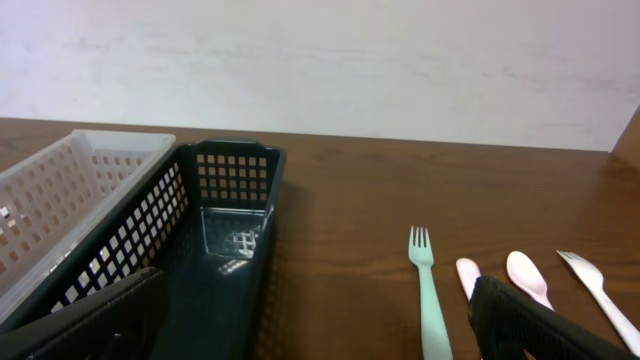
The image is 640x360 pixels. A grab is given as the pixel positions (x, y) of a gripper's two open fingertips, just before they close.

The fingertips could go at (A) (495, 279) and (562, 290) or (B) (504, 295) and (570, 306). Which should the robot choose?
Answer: A

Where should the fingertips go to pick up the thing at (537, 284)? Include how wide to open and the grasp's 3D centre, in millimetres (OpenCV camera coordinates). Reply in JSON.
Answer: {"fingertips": [[500, 275], [547, 278]], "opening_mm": 47, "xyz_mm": [209, 99, 324]}

